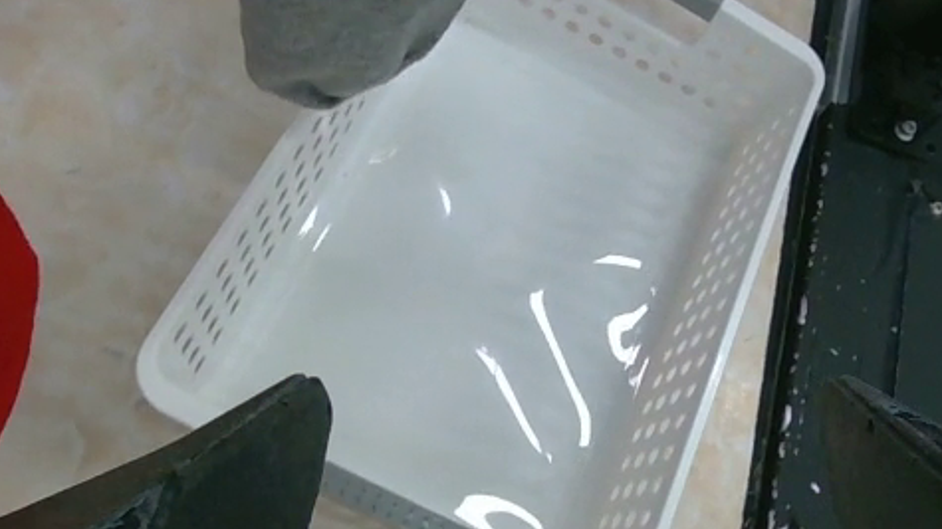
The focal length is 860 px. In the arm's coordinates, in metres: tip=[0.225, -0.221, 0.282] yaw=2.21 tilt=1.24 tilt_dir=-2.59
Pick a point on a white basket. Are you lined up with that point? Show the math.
White basket: at (482, 256)
Where the gripper would land, going straight down: (453, 514)
Error right in the picture ≈ 0.017 m
Error up in the picture ≈ 0.138 m
Picture right, in the arm's axes = (cos(yaw), sin(yaw)) = (cos(2.21), sin(2.21)) = (-0.597, 0.803)
Picture up, in the arm's axes = (-sin(yaw), cos(yaw)) = (-0.803, -0.597)
Move = error right · picture right + error up · picture up = 0.017 · (-0.597, 0.803) + 0.138 · (-0.803, -0.597) = (-0.121, -0.069) m
Goal = tip + move = (0.225, -0.221) + (-0.121, -0.069) = (0.104, -0.290) m
Length of the move = √((-0.121)² + (-0.069)²) = 0.139 m
Lined up (within 0.02 m)? 0.139 ≥ 0.02, so no
